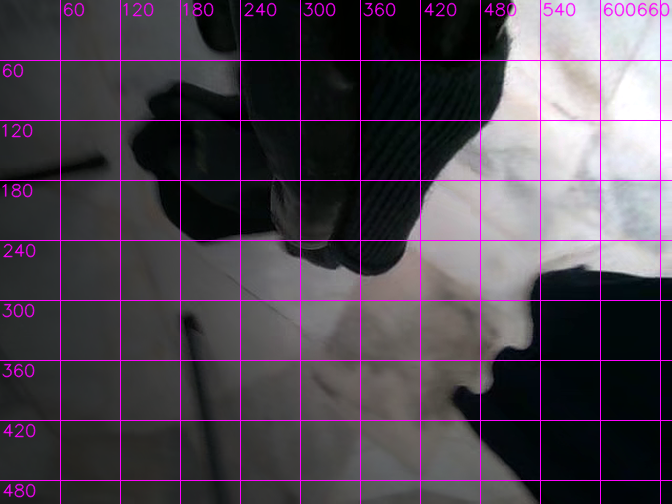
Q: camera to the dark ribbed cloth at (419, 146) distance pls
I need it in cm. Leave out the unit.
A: 6.4
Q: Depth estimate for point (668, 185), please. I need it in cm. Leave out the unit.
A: 70.0
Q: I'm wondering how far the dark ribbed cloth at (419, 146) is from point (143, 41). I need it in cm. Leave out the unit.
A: 63.3
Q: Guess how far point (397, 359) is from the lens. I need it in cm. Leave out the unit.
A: 71.6
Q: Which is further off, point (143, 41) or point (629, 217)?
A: point (629, 217)
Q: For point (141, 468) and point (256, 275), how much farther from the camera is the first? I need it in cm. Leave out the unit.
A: 10.5
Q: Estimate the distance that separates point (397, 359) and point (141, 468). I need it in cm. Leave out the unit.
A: 50.6
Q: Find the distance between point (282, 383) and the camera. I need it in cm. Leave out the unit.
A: 68.3
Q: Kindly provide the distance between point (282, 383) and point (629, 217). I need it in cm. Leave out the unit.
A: 65.1
